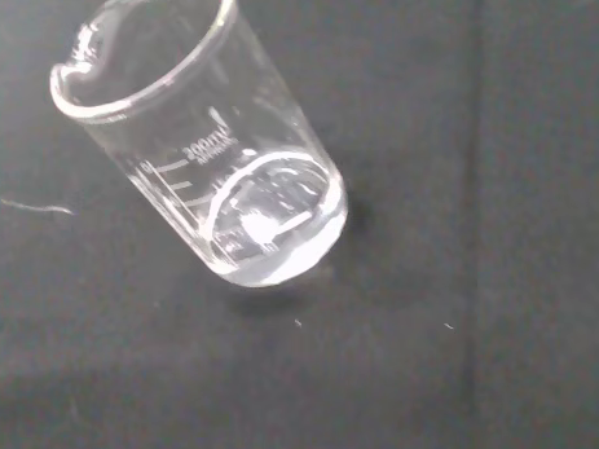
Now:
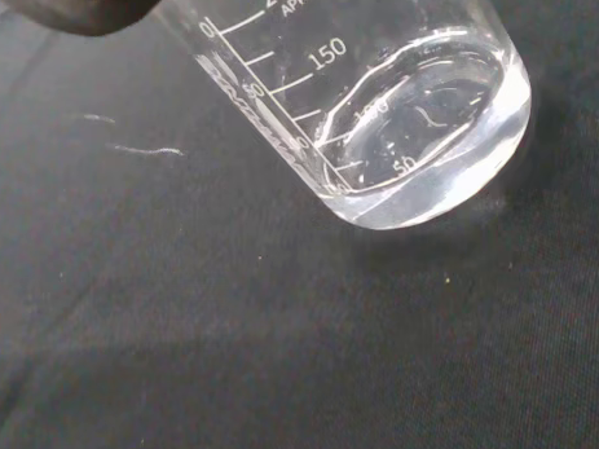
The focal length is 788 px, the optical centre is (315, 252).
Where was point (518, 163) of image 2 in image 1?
[341, 244]
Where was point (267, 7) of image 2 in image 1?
[189, 159]
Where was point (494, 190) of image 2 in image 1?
[326, 262]
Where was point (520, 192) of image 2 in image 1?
[342, 264]
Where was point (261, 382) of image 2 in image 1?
[171, 396]
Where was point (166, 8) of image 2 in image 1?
[117, 153]
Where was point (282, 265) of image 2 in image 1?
[176, 310]
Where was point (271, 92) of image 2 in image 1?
[184, 205]
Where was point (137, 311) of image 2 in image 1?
[54, 345]
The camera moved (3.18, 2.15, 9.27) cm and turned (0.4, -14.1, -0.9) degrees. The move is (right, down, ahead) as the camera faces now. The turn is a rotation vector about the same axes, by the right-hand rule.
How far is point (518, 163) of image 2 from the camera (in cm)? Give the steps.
Same point in image 1: (341, 244)
Lens distortion: small
Corrected for the turn = (341, 244) rotated by (-0.4, 14.1, 0.9) degrees = (541, 251)
Disparity in y = 251 - 163 = 88 px
Pixels from centre = 251 - 252 = -1 px
Depth = (focal length * move down - pixels from centre * move ahead) / disparity = (788 * 2.15 - (-1) * 9.27) / 88 = (1694.2 - (-9.27)) / 88 = 1703.47 / 88 = 19.4 cm
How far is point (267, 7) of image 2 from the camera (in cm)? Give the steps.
Same point in image 1: (189, 159)
Lens distortion: small
Corrected for the turn = (189, 159) rotated by (-0.4, 14.1, 0.9) degrees = (386, 165)
Disparity in y = 165 - 7 = 158 px
Pixels from centre = 165 - 252 = -87 px
Depth = (focal length * move down - pixels from centre * move ahead) / disparity = (788 * 2.15 - (-87) * 9.27) / 158 = (1694.2 - (-806.49)) / 158 = 2500.69 / 158 = 15.8 cm
